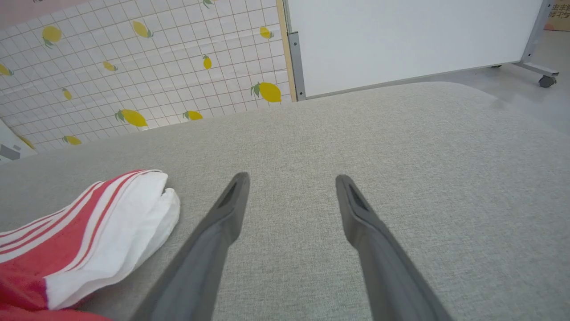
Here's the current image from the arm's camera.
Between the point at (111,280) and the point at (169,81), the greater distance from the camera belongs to the point at (169,81).
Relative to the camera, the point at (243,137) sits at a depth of 12.6 inches.
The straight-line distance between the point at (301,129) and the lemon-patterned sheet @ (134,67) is 31.6 inches.
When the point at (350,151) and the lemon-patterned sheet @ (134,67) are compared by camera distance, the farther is the lemon-patterned sheet @ (134,67).
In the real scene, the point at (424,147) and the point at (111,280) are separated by 12.5 inches, point to point.
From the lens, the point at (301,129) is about 12.2 inches away.
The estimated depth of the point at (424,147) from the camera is 9.7 inches.
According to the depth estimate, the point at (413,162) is 9.0 inches from the camera.
